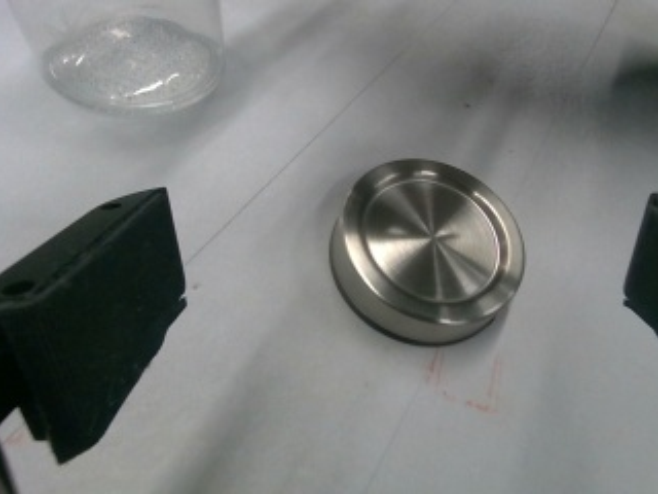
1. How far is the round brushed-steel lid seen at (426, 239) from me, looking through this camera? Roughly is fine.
0.17 m from the camera.
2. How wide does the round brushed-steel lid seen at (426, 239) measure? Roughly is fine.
About 0.07 m.
